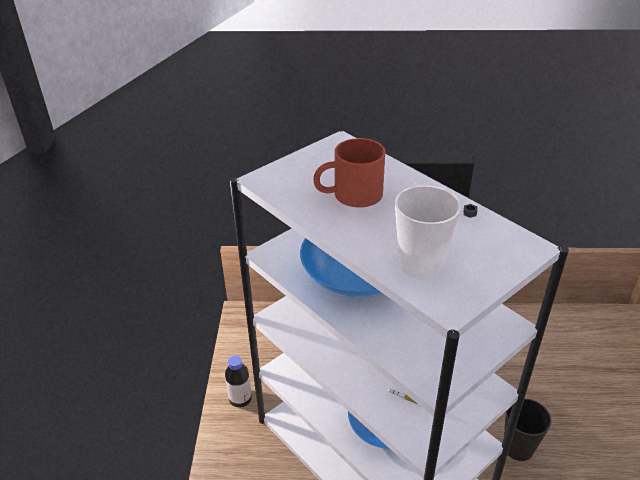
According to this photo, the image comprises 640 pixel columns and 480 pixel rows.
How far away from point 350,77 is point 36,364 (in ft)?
9.882

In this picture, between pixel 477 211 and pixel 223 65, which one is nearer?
pixel 477 211

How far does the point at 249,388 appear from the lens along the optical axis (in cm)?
146.0

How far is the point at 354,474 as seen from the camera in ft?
4.340

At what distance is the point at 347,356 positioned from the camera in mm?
1157

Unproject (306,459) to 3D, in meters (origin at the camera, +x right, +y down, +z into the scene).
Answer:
(-0.028, 0.460, 1.351)

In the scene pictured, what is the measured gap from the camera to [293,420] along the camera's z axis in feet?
4.680

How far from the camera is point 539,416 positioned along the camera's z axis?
134.5cm

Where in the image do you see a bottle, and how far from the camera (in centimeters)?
(238, 382), 141.8 centimeters

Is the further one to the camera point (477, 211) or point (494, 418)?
point (494, 418)

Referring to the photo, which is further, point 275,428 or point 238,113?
point 238,113

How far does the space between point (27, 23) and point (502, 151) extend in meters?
2.905

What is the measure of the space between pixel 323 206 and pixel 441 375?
0.312 meters

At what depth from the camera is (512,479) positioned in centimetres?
132.6

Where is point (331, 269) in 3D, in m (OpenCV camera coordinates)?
(0.020, 0.050, 1.096)

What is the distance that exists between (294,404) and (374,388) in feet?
0.758

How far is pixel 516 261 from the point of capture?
0.873 metres

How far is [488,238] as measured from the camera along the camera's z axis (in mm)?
912
